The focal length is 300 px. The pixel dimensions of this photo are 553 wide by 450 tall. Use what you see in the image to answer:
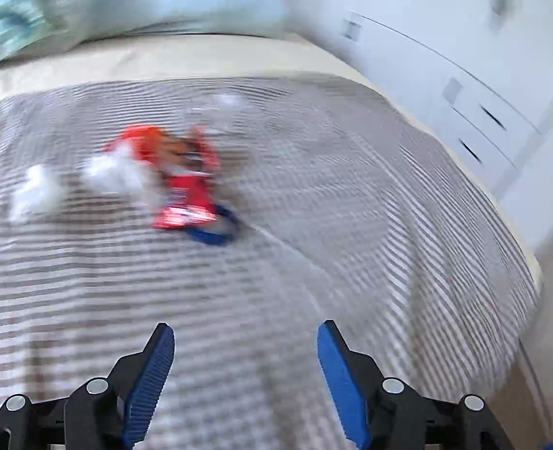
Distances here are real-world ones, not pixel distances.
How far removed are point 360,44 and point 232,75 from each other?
129.7cm

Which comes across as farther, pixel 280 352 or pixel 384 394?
pixel 280 352

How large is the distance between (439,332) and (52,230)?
18.04 inches

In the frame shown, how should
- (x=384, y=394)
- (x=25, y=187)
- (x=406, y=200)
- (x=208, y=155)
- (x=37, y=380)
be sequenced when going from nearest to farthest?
(x=384, y=394)
(x=37, y=380)
(x=25, y=187)
(x=208, y=155)
(x=406, y=200)

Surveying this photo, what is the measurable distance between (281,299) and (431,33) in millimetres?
1527

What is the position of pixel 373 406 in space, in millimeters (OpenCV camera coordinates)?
(27, 46, 65)

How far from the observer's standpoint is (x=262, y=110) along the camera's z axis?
55.8 cm

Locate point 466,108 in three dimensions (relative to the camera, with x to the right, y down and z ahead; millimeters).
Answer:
(866, -540, 1071)

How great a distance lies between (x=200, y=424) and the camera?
0.172 metres

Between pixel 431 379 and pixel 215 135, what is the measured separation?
452 mm

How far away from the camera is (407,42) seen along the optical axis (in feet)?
4.074

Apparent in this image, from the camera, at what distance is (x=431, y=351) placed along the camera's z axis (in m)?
0.293

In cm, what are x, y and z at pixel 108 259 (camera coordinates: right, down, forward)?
(-15.8, 3.0, 24.9)

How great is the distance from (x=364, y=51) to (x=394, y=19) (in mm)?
307

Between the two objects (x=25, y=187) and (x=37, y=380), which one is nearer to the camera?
(x=37, y=380)

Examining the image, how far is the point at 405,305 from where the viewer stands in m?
0.315

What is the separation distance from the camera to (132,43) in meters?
0.771

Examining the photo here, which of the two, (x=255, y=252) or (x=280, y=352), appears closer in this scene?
(x=280, y=352)

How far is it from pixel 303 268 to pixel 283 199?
0.110 m

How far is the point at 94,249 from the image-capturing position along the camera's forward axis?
0.250 meters

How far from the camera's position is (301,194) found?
0.411 meters

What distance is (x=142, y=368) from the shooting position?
0.072 m

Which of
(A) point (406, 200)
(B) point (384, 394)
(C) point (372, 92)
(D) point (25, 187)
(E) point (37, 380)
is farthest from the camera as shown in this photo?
(C) point (372, 92)
